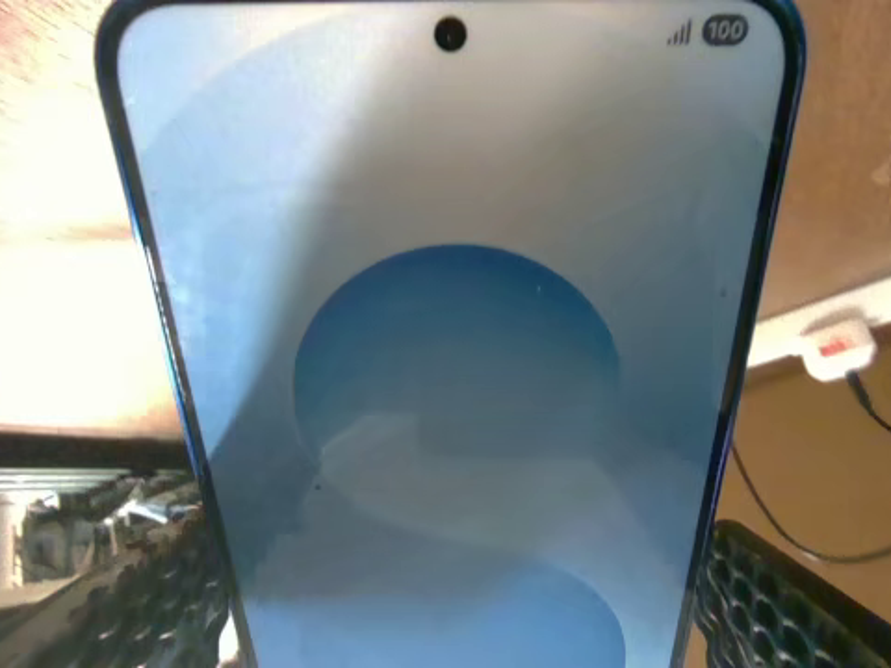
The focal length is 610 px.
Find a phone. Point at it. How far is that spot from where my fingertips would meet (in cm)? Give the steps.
Where the fingertips would meet: at (468, 548), depth: about 9.5 cm
Phone: at (455, 184), depth: about 7.0 cm
Forward = object depth - fingertip depth = 7.0 - 9.5 = -2.5 cm
Right of the fingertips: about -0.1 cm
Down from the fingertips: about -5.1 cm
Distance = sqrt(forward^2 + right^2 + down^2) = sqrt((-2.5)^2 + (-0.1)^2 + (-5.1)^2) = 5.7 cm
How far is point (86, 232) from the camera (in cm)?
19.7
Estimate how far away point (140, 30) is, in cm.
6.4
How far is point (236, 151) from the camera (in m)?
0.068
